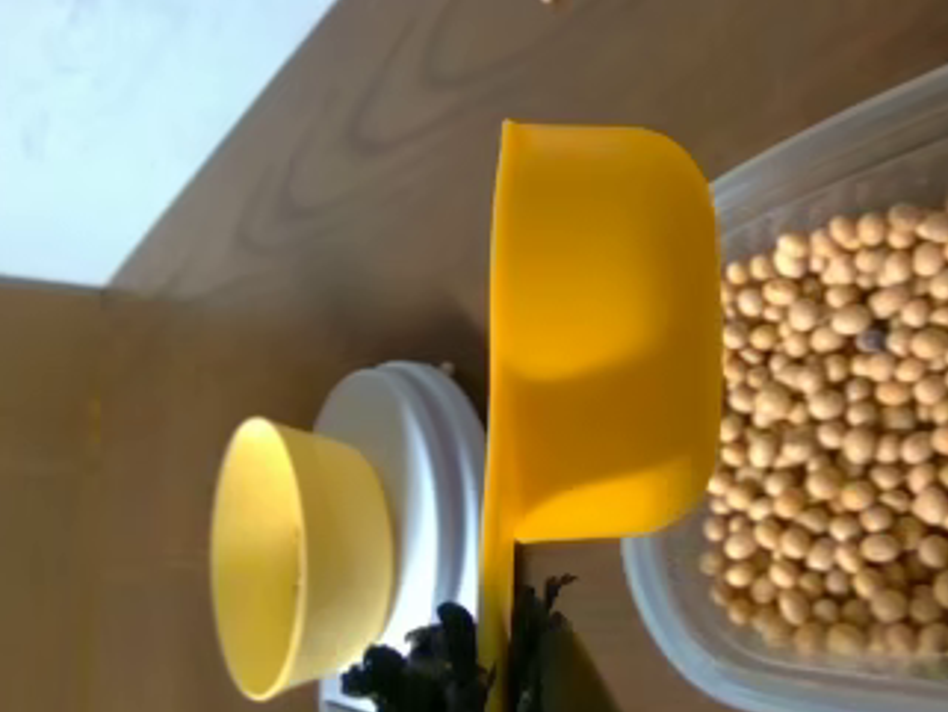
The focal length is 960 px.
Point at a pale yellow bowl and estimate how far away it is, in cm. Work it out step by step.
Location: (305, 527)
Endpoints: (304, 432), (304, 680)
Size in the image = 680 - 432 = 248 px
True size ≈ 9.9 cm
Depth = focal length · true size / size in the image = 960 · 9.9 / 248 = 38.3 cm
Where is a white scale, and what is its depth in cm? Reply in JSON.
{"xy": [397, 409], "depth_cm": 41.2}
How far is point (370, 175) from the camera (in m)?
0.548
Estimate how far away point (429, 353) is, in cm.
47.3
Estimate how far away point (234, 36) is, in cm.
65.7
